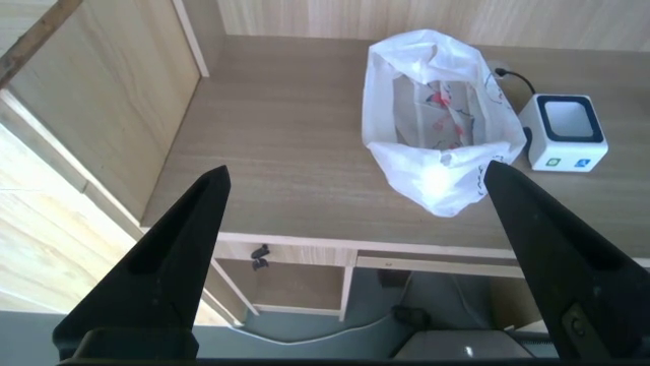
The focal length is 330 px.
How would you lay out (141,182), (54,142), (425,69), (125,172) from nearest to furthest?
(54,142) → (125,172) → (141,182) → (425,69)

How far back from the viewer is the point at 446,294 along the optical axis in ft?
3.738

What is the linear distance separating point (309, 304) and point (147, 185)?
2.177 feet

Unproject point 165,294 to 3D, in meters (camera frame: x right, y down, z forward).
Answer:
(-0.039, 0.025, 0.084)

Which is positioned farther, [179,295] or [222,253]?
[222,253]

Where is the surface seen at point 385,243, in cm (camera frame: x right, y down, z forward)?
(8.8, 7.3, 47.7)

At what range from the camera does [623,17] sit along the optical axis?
25.90 inches

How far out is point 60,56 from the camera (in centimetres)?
34.0

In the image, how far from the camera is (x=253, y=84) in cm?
65.6

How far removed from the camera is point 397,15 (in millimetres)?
682

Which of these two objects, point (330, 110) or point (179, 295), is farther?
point (330, 110)

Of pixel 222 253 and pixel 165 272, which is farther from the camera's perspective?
pixel 222 253

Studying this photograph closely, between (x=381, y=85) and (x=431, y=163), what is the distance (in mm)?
201

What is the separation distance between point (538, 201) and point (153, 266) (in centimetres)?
10.8

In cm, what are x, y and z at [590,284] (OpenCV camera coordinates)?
(6.2, 2.1, 7.8)

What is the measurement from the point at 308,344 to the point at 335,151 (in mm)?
742

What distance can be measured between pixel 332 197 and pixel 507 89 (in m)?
0.423

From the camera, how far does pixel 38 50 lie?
1.031 feet

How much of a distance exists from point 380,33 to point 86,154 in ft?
1.940

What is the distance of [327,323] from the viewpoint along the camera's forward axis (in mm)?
1097

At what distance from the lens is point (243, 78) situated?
667mm

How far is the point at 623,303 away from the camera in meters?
0.073

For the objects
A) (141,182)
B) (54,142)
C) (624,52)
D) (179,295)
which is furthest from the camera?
(624,52)
